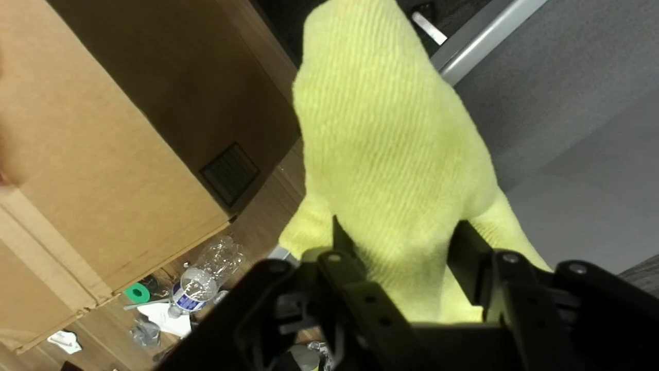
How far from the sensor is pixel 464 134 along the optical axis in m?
0.13

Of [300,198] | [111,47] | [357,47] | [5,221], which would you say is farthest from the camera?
[300,198]

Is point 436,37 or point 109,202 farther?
point 436,37

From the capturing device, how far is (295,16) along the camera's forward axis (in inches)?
45.00

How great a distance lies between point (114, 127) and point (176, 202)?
0.230ft

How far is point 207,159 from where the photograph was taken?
306mm

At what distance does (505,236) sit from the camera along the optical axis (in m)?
0.15

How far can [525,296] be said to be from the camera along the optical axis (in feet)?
0.32

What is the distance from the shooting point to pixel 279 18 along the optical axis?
1153 millimetres

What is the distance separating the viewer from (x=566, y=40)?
5.38 inches

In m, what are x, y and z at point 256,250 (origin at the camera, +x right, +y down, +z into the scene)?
(-0.126, 0.106, 0.638)

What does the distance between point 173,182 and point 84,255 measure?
12.9 centimetres

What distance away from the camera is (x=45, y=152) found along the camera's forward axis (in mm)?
298

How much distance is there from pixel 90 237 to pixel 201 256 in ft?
1.09

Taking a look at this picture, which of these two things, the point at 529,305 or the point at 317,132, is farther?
the point at 317,132

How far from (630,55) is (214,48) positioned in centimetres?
37.3

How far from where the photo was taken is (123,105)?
0.27 metres

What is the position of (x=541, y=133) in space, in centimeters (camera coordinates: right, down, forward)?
(8.8, -2.3, 15.9)

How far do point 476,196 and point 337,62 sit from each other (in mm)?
69

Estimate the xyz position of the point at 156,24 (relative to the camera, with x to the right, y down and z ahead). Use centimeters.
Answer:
(-15.6, -14.5, 33.7)

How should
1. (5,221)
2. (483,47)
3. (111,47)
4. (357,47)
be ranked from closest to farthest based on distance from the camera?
(357,47), (483,47), (111,47), (5,221)

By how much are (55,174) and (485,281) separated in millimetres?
330

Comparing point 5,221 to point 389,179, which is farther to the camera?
point 5,221
